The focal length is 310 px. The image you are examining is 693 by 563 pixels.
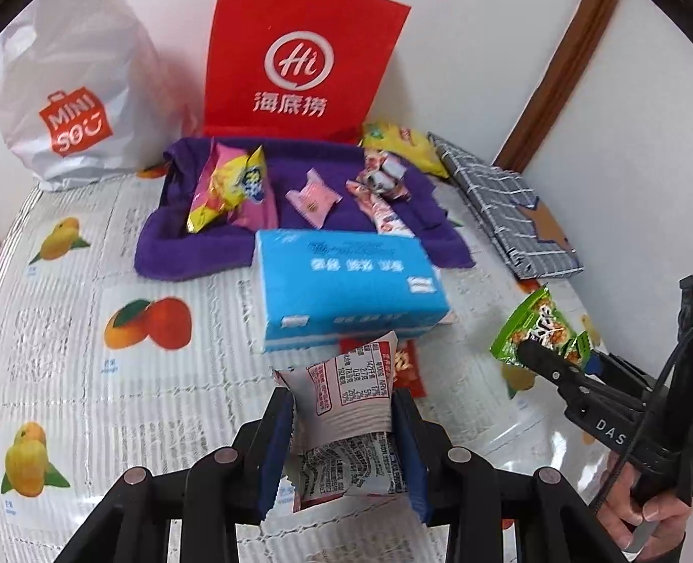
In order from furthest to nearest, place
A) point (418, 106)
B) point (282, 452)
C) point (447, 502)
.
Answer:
point (418, 106) → point (282, 452) → point (447, 502)

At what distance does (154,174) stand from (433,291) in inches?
14.56

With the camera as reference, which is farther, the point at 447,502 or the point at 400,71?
the point at 400,71

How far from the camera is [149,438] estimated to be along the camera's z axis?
0.555 ft

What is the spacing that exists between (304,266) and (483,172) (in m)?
0.538

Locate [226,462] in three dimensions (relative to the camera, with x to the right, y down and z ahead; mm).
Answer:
(-31, 46, 65)

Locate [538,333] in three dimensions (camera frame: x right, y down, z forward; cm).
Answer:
(13.9, 3.4, 19.2)

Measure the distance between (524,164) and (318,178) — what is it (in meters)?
0.592

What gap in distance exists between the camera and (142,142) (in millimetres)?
303

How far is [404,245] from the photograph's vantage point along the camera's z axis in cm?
28.2

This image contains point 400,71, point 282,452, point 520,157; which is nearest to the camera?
point 282,452

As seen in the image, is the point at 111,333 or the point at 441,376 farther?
the point at 441,376

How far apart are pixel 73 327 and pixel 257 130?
1.086 ft

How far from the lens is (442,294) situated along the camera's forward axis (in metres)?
0.263

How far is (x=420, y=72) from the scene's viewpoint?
1.578ft

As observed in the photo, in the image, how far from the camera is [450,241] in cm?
35.3

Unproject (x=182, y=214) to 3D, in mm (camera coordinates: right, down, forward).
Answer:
(-168, -73, 286)

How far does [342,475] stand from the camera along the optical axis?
9.5 cm

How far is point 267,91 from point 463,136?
474mm

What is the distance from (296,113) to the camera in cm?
37.7

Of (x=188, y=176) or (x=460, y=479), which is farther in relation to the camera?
(x=188, y=176)

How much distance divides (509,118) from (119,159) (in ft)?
2.555

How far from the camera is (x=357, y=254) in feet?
0.831
